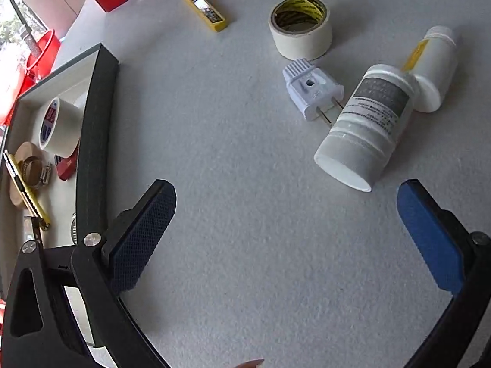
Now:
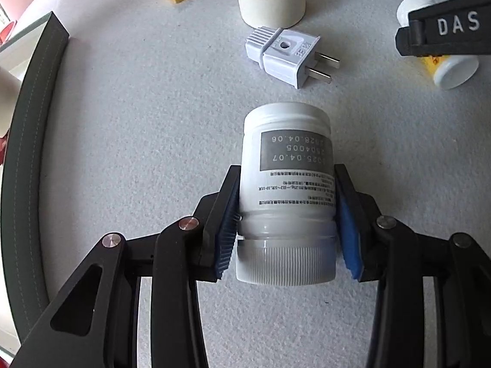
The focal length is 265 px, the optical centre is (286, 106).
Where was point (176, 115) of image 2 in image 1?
[225, 140]
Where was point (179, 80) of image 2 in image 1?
[226, 108]
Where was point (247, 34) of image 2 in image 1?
[282, 65]
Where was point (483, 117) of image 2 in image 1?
[490, 136]
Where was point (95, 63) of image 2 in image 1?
[147, 90]
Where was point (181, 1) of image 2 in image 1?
[221, 30]
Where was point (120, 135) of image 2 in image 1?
[178, 156]
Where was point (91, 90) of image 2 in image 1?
[147, 115]
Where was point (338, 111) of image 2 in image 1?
hidden
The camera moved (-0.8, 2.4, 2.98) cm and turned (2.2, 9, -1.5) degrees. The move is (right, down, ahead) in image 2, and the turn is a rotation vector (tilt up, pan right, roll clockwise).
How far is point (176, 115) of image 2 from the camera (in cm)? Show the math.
In image 1: (225, 140)
Lens distortion: too large to triangulate
Estimated depth ≈ 14.7 cm
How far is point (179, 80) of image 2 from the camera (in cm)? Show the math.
In image 1: (226, 108)
Lens distortion: too large to triangulate
Estimated depth ≈ 16.0 cm
